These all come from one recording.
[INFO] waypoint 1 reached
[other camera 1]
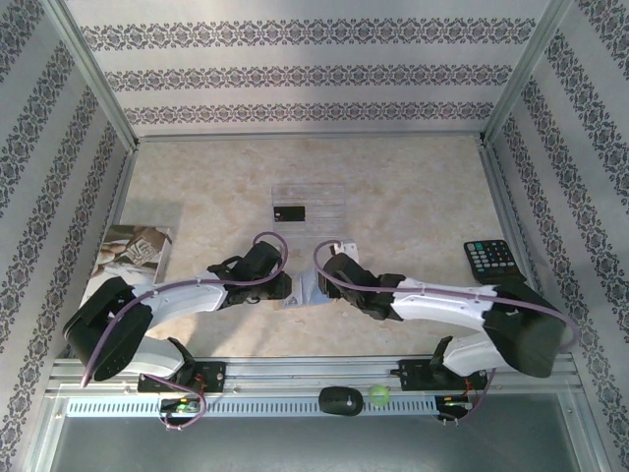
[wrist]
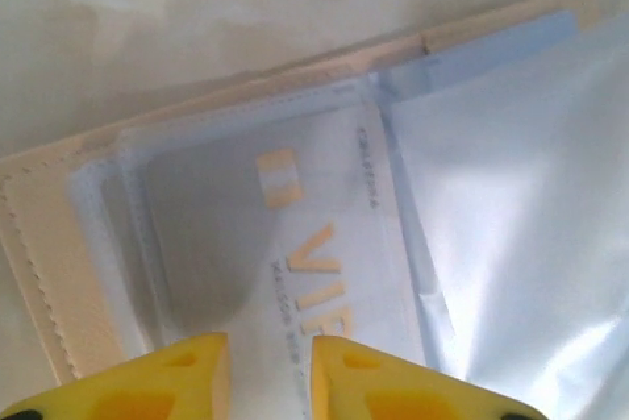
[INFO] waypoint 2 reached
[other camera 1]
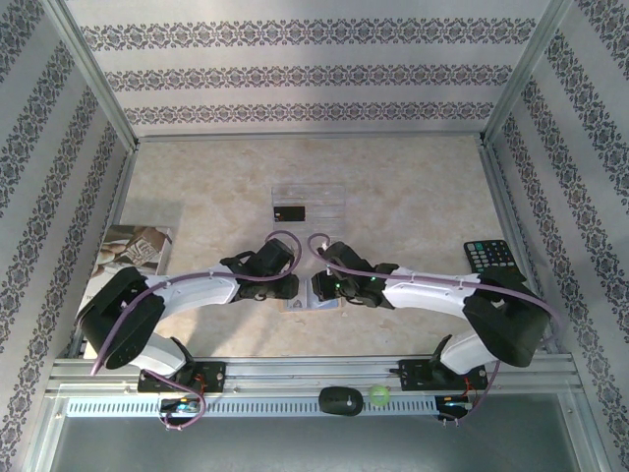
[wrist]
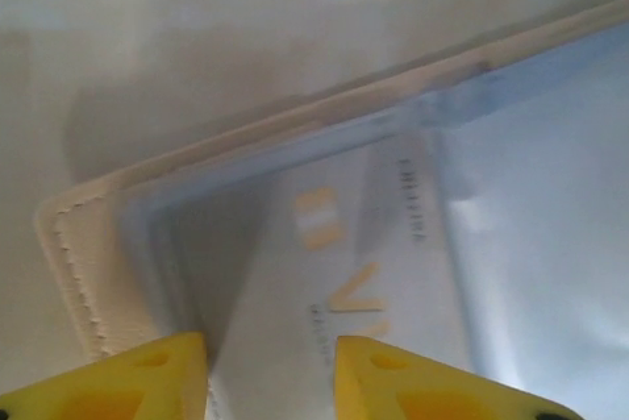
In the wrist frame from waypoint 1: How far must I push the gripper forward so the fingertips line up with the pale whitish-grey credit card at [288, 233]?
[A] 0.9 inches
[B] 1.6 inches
A
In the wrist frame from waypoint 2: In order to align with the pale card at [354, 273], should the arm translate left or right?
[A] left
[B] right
B
